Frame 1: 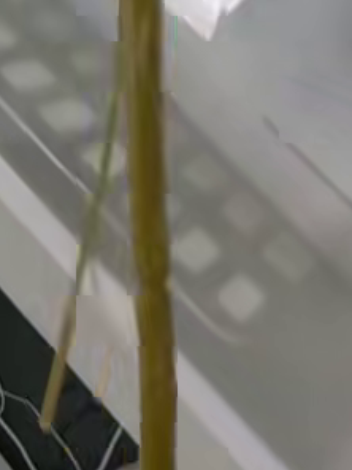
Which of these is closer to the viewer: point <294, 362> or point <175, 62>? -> point <294, 362>
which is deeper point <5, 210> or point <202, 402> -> point <5, 210>
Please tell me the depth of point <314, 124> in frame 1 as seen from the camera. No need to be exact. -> around 26 cm
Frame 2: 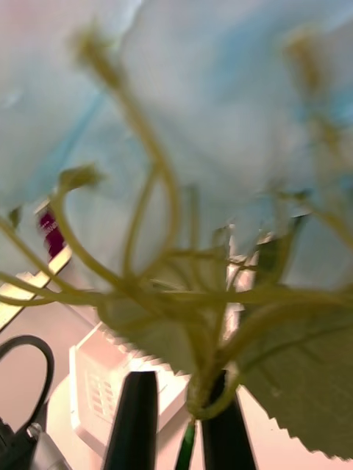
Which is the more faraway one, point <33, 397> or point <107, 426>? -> point <33, 397>
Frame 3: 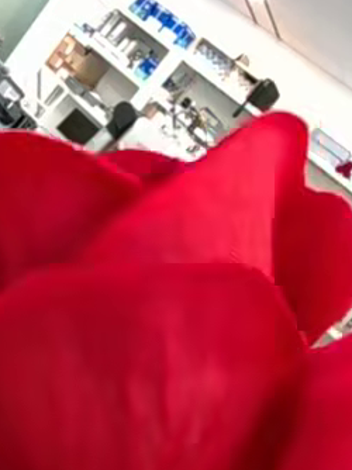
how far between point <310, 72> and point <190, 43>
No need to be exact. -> around 118 cm
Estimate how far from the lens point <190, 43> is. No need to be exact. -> around 556 cm
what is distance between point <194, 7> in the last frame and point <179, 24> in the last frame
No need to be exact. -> around 25 cm
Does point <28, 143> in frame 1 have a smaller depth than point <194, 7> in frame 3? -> yes
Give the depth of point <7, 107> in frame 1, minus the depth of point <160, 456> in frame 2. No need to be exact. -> -21 cm
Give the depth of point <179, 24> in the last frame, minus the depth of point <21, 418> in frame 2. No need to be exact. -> 332 cm
